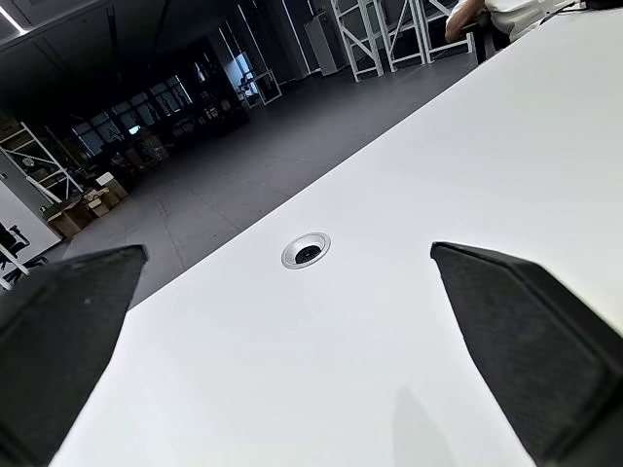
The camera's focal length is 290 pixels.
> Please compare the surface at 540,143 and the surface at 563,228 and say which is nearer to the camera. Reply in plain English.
The closer one is the surface at 563,228.
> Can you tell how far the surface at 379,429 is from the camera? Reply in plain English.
The camera is 0.165 meters from the surface at 379,429.
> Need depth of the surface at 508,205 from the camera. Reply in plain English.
0.271 meters.
